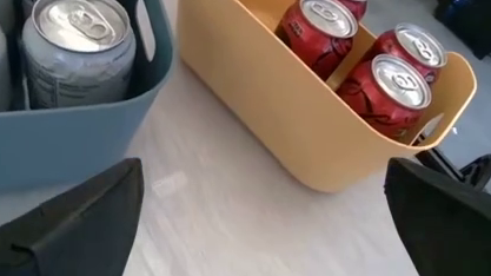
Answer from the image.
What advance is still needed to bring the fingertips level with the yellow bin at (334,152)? The yellow bin at (334,152) lies ahead of the gripper tips, along the gripper axis, by 18.2 cm.
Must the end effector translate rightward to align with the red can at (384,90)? yes
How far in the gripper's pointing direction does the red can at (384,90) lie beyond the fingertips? Counting only the direction the gripper points, the red can at (384,90) is ahead of the jaw tips by 18.4 cm.
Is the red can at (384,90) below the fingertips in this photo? No.
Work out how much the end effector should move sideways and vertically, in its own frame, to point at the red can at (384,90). To line the gripper up with the red can at (384,90) in its own frame, it should move 10.3 cm to the right and 3.2 cm down.
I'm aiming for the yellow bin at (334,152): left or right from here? With respect to the fingers, the yellow bin at (334,152) is located on the right.
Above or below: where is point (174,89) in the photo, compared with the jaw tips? In the photo, point (174,89) is above the jaw tips.
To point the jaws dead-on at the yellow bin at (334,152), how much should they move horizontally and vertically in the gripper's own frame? To center the yellow bin at (334,152) on the tool axis, the gripper moves 6.9 cm to the right and 8.3 cm down.
